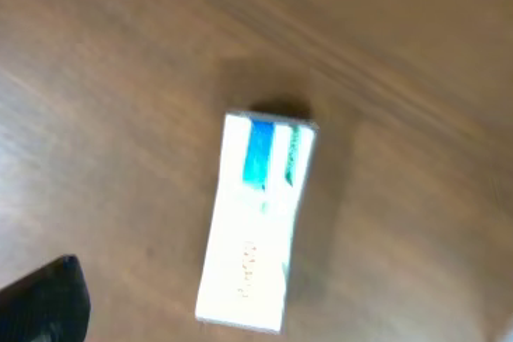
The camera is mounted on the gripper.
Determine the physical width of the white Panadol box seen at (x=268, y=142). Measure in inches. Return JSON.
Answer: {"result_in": 1.7}
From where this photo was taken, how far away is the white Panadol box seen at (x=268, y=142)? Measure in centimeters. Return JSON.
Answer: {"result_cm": 24.5}
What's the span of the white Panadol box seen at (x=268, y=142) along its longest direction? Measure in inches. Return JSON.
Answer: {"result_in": 4.8}
